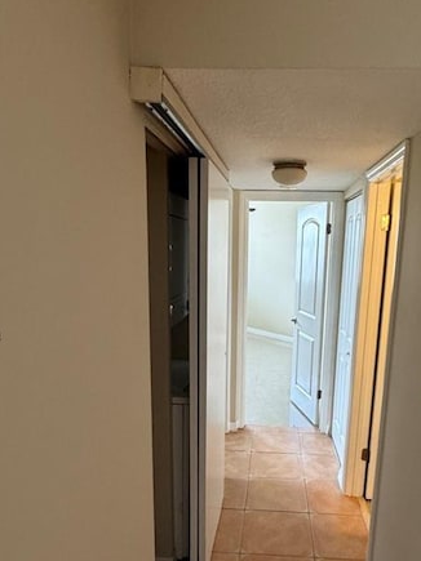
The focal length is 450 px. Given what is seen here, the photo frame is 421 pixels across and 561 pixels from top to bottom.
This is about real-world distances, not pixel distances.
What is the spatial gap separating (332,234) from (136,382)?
9.35ft

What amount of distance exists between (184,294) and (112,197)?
1441 millimetres

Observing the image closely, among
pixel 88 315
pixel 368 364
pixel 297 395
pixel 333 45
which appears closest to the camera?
pixel 88 315

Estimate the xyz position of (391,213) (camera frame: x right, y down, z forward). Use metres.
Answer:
(1.05, -0.36, 2.54)

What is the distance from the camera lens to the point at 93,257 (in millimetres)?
1000

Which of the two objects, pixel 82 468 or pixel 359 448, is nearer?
pixel 82 468

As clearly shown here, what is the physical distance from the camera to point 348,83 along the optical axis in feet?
4.14

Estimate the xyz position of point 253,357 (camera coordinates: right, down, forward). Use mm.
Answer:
(688, 1236, 6745)

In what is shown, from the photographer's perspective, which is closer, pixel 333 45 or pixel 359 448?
pixel 333 45

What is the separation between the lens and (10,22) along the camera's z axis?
2.35ft

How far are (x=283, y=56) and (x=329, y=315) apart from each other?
287 centimetres

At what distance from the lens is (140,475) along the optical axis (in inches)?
51.5

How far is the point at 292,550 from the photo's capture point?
7.45 feet

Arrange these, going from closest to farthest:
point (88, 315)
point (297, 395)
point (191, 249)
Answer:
point (88, 315), point (191, 249), point (297, 395)

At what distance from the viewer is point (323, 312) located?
3854 millimetres

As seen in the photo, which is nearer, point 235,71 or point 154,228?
point 235,71

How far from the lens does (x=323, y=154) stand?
2209 millimetres

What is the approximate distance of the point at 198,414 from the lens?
197cm

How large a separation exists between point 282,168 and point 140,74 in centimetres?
140

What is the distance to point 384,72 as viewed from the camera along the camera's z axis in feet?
3.91

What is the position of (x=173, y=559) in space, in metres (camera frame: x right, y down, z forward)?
(-0.19, 1.45, 2.16)

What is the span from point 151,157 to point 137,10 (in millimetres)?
860

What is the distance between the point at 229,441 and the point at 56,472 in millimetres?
3021
